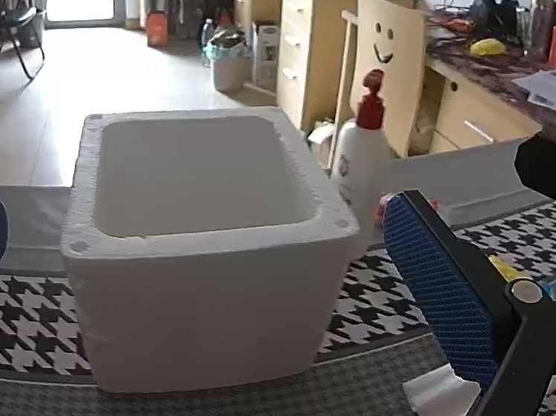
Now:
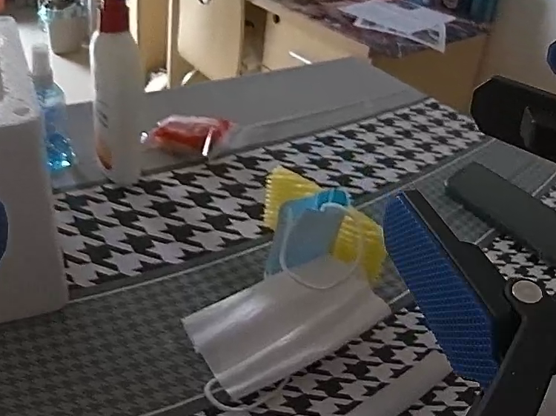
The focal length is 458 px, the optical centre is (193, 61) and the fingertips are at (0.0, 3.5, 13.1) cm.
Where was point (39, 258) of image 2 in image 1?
[307, 337]
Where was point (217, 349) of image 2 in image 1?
[431, 410]
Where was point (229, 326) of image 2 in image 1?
[441, 392]
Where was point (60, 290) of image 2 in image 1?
[312, 359]
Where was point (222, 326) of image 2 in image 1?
[435, 392]
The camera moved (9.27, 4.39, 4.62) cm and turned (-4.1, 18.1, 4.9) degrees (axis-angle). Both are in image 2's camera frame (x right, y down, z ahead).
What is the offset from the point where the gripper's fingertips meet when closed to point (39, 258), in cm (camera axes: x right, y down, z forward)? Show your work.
Match in image 1: (307, 337)
Lens distortion: too large to triangulate
Estimated depth: about 22.8 cm
Right of the camera: about -8.6 cm
Down from the camera: about 11.0 cm
From the fingertips = (right, down, depth) - fingertips = (-8.6, 11.0, 22.8) - (0.0, 3.5, 13.1) = (-8.6, 7.5, 9.7) cm
Between the fingers? no
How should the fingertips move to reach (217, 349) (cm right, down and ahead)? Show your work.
Match in image 1: (431, 410)
Lens distortion: too large to triangulate
Estimated depth: about 22.7 cm
Right of the camera: about 1.4 cm
Down from the camera: about 16.7 cm
From the fingertips = (right, down, depth) - fingertips = (1.4, 16.7, 22.7) - (0.0, 3.5, 13.1) = (1.4, 13.2, 9.6) cm
Between the fingers? no
